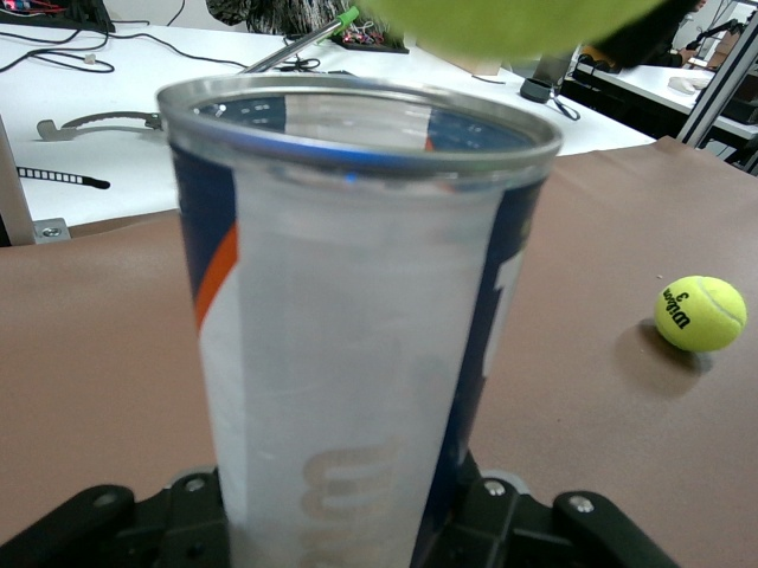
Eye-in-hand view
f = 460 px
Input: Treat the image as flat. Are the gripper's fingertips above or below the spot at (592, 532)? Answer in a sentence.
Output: In the image, the gripper's fingertips are above the spot at (592, 532).
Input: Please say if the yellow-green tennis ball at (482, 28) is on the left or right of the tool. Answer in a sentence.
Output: Compared with the jaws, the yellow-green tennis ball at (482, 28) is off to the right.
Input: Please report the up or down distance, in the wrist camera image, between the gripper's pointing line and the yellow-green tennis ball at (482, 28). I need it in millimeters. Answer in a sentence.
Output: Looking through the wrist camera, the vertical separation between the gripper's forward line and the yellow-green tennis ball at (482, 28) is 133 millimeters up.
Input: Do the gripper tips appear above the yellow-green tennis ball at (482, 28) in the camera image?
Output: No.
